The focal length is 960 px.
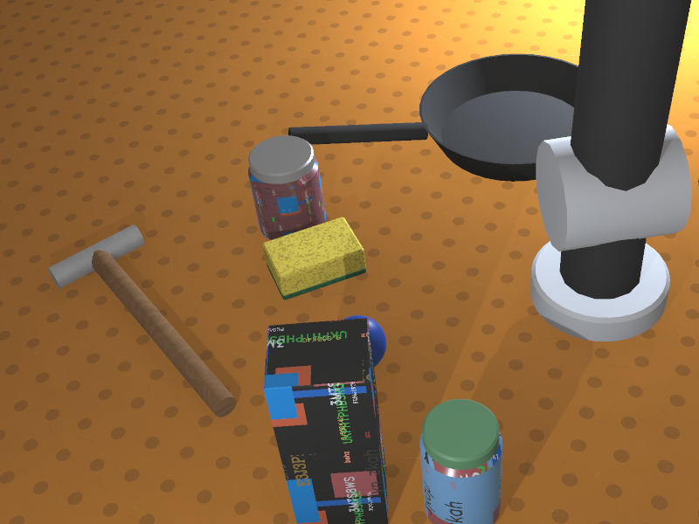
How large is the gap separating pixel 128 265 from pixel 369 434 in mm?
479

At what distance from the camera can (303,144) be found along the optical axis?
108.5cm

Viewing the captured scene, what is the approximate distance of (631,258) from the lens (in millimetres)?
933

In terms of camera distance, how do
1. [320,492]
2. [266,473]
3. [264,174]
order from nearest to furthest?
[320,492], [266,473], [264,174]

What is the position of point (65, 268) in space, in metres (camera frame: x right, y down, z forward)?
(-0.323, 0.007, 1.093)

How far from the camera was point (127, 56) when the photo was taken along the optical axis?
4.822ft

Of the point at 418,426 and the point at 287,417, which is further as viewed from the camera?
the point at 418,426

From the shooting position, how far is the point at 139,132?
1.319 metres

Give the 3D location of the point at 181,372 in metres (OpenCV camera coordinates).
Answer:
(-0.170, 0.112, 0.975)

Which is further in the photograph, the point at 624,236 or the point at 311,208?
the point at 311,208

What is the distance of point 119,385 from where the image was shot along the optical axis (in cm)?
99.0

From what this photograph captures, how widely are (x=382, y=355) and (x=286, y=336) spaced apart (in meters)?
0.223

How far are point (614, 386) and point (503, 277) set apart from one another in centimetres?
18.2

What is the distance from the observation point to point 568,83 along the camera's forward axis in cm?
126.4

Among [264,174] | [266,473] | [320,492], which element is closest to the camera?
[320,492]

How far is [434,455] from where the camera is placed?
76.1 cm

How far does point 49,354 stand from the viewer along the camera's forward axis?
103.2 cm

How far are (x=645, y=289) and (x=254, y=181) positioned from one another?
0.433m

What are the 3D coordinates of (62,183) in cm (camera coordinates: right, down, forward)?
(-37.3, -10.2, 125.0)

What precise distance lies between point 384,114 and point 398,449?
542 mm

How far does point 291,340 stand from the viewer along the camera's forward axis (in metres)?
0.744

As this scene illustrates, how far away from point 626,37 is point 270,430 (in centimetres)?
48.2
